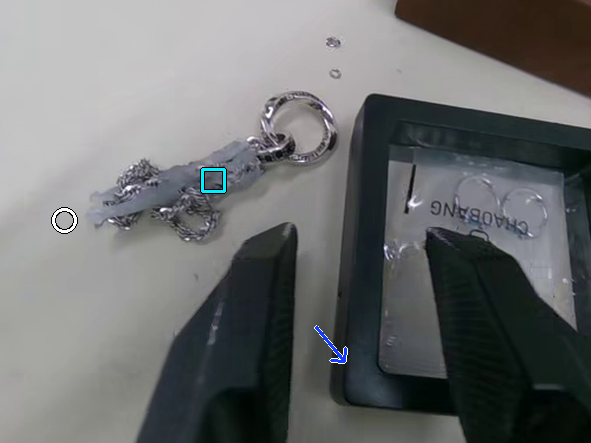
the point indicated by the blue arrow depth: 9 cm.
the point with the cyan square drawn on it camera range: 11 cm.
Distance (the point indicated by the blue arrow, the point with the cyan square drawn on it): 5 cm.
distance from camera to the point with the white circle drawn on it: 11 cm.
